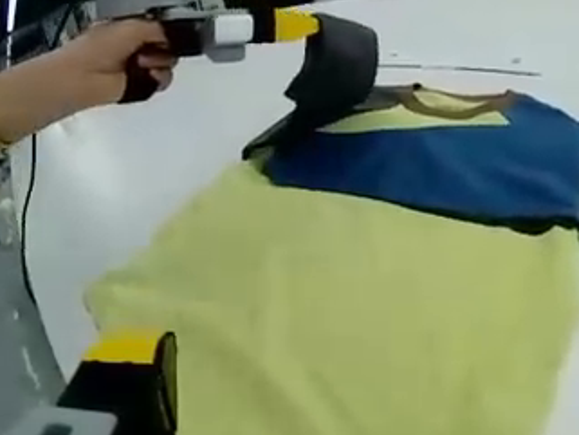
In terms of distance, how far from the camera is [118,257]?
37.5 centimetres

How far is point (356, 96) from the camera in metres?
0.345

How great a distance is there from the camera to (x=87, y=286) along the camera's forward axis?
0.355 meters

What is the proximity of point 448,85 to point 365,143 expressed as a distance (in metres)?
0.154

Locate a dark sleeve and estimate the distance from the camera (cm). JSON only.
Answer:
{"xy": [323, 69], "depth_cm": 31.4}

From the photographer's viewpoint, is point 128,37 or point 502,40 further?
point 502,40

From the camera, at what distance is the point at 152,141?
60.3 cm

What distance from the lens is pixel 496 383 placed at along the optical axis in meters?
0.162

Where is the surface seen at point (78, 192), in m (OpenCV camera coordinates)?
(-0.350, -0.028, 0.556)

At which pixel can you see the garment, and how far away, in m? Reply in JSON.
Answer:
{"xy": [383, 278], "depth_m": 0.243}

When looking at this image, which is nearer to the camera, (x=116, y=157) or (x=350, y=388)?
(x=350, y=388)

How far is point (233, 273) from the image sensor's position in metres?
0.297

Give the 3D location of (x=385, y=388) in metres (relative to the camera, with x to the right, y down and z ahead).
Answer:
(0.046, 0.094, 0.187)

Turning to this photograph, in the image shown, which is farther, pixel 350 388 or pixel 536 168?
pixel 536 168

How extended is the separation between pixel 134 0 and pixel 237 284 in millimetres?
219

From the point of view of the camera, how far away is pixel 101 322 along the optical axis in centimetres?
30.7

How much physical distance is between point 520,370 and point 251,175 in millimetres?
309

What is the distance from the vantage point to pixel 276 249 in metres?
0.300

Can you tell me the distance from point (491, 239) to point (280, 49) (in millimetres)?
723
